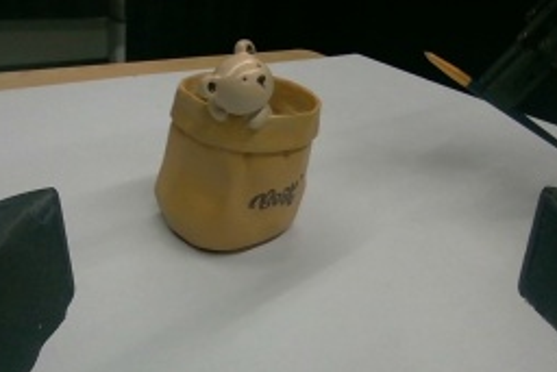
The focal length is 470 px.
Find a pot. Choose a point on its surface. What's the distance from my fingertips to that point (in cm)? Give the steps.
Where the fingertips would meet: pixel (305, 232), depth ≈ 11.2 cm
Pot: pixel (236, 168), depth ≈ 23.0 cm
Forward = object depth - fingertip depth = 23.0 - 11.2 = 11.8 cm
Right of the fingertips ≈ -2.3 cm
Down from the fingertips ≈ -2.9 cm
Distance = √(forward² + right² + down²) = √(11.8² + (-2.3)² + (-2.9)²) = 12.4 cm
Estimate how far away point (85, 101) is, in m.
0.402
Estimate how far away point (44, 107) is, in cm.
37.7
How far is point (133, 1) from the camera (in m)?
2.255
